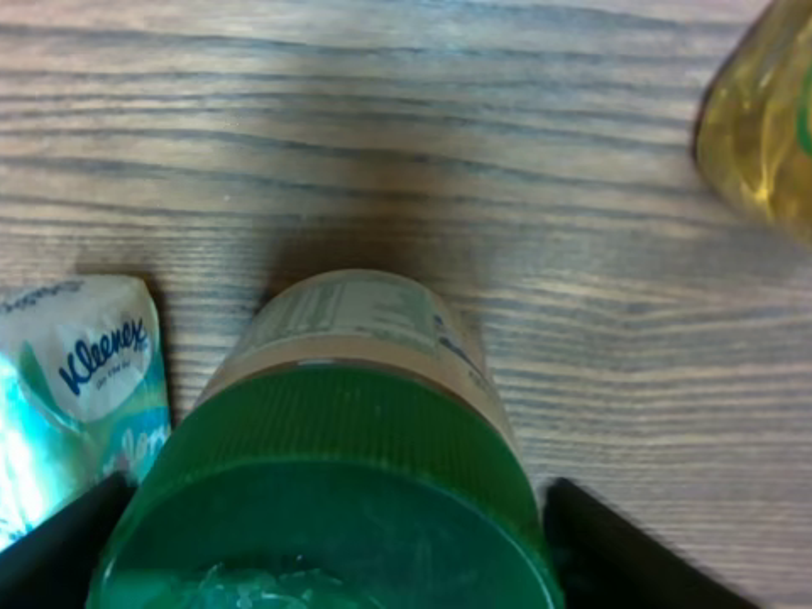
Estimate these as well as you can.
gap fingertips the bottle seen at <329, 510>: 3.1 cm
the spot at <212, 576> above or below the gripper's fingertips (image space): below
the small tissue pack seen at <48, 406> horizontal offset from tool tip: 6.0 cm to the left
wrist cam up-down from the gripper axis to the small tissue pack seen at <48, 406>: 0.8 cm up
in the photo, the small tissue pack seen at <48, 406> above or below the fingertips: above
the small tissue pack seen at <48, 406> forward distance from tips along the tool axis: 1.6 cm
